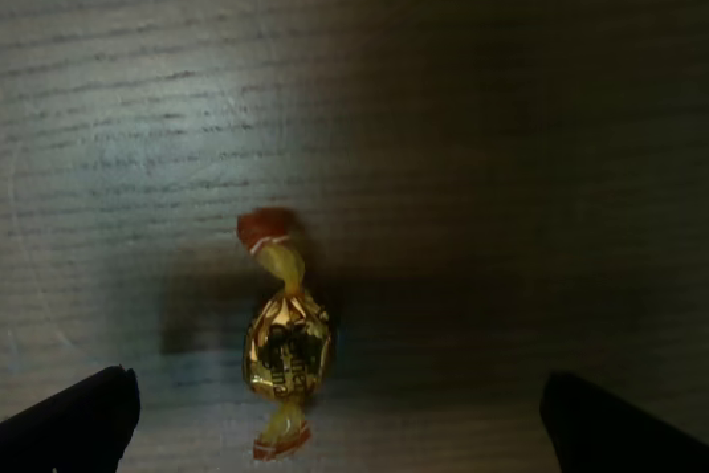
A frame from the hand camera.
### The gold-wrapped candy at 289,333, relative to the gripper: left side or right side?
Left

